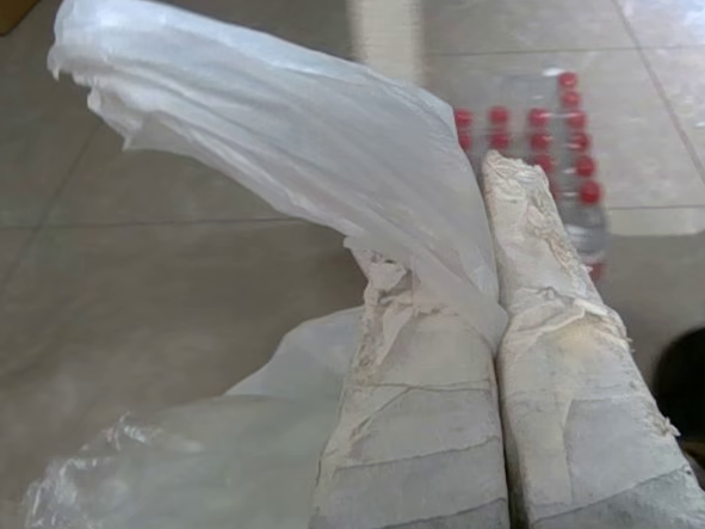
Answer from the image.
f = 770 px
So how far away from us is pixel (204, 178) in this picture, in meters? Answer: 1.511 meters
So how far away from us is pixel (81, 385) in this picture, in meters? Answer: 1.145 meters
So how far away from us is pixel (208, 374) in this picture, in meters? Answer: 1.139 meters
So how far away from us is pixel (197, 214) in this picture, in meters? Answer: 1.427 meters
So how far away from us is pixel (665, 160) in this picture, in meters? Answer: 1.432 meters
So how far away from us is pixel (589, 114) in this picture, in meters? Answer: 1.571 meters
